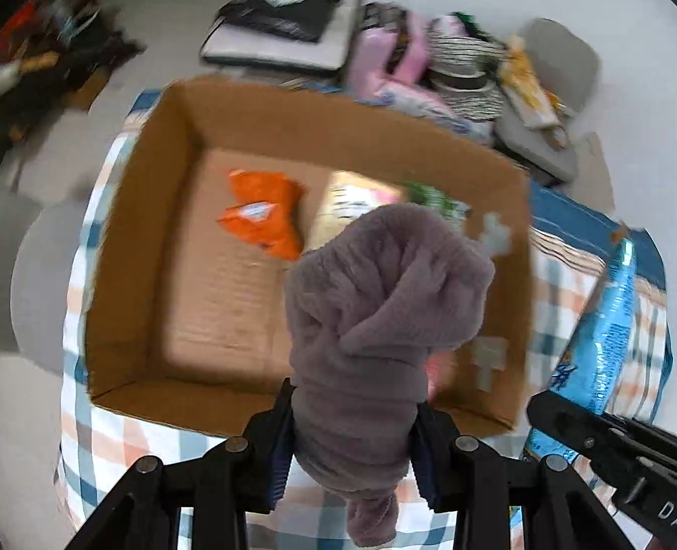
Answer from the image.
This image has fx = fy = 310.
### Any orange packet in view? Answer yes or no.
yes

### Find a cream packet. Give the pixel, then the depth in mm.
351,199, 264 mm

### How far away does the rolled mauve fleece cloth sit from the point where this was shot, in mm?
85 mm

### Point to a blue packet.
602,335

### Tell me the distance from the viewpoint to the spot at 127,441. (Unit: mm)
217 mm

